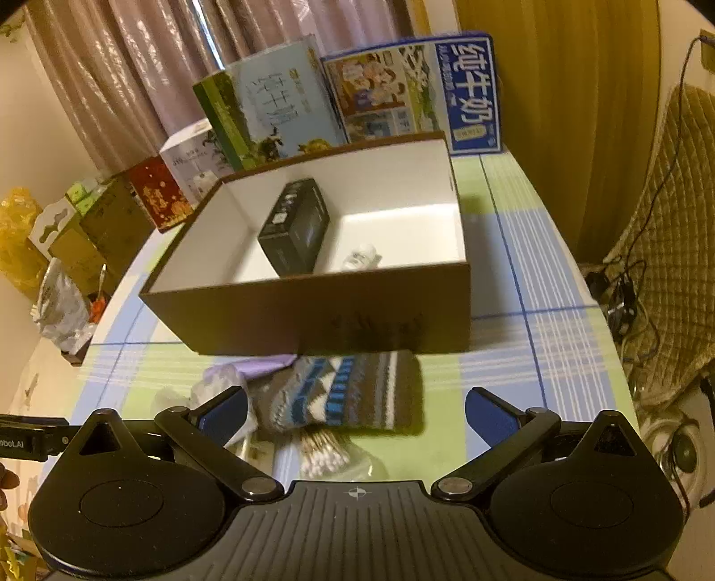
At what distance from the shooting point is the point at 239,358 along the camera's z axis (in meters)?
0.387

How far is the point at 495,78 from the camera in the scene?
41.5 cm

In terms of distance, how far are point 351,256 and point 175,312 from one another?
0.215 m

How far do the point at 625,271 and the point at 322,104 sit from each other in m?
0.744

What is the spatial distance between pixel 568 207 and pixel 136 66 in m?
1.849

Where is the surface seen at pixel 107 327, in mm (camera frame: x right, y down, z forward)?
(-480, 37, 512)

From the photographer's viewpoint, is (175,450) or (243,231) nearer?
(175,450)

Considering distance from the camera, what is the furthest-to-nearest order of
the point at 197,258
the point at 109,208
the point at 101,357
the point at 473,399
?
the point at 109,208 > the point at 101,357 > the point at 197,258 > the point at 473,399

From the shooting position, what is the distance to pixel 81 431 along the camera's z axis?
0.202ft

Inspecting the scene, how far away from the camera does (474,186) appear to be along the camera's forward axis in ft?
1.569

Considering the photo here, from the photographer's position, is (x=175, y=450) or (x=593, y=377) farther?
(x=593, y=377)

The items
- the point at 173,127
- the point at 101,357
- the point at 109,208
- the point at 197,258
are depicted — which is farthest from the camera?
the point at 173,127

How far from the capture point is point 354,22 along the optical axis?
100.1 cm

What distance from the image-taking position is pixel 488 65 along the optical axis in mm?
401

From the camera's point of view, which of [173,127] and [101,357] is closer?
[101,357]

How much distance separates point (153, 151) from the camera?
4.466ft

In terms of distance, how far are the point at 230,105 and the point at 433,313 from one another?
0.477m

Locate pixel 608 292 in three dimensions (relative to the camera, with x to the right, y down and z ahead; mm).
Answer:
(564, -36, 597)

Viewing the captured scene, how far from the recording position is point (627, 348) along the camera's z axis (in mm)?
546

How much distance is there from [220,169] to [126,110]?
4.355 ft

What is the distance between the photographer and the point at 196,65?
41.98 inches

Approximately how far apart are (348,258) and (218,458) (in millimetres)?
347

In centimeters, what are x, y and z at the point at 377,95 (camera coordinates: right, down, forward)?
(3.4, -35.9, 48.1)
